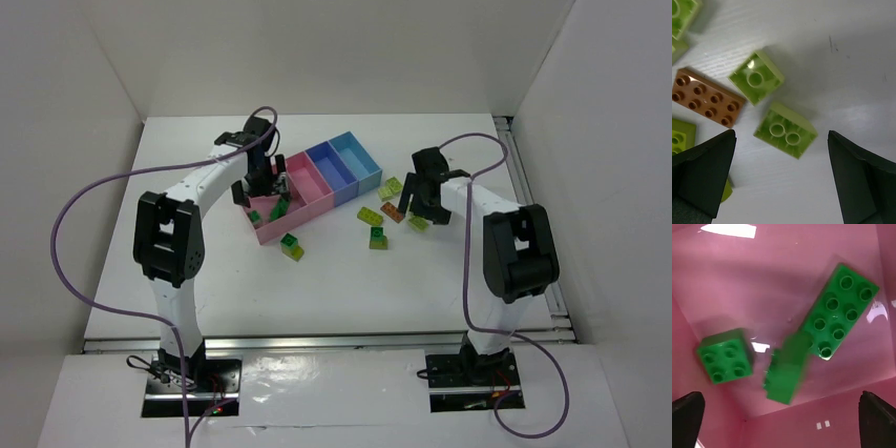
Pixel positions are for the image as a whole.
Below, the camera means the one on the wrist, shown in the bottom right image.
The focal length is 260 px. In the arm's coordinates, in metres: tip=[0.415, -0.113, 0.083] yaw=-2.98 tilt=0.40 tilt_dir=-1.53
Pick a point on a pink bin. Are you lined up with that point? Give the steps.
Pink bin: at (822, 440)
Spot straight below the gripper: (770, 353)
Gap right in the image ≈ 0.037 m
Gap up in the image ≈ -0.051 m
Image right, in the arm's axes = (cos(yaw), sin(yaw)) = (cos(-2.98), sin(-2.98)) = (-0.987, -0.161)
Image up, in the arm's axes = (-sin(yaw), cos(yaw)) = (0.161, -0.987)
Move = gap right · image right + gap up · image up = 0.037 · (-0.987, -0.161) + (-0.051) · (0.161, -0.987) = (-0.045, 0.044) m
New position = tip + move = (0.415, -0.113) + (-0.045, 0.044) = (0.370, -0.069) m
Distance to move = √((-0.045)² + 0.044²) = 0.063 m
Lined up (within 0.02 m)? 0.063 ≥ 0.02, so no
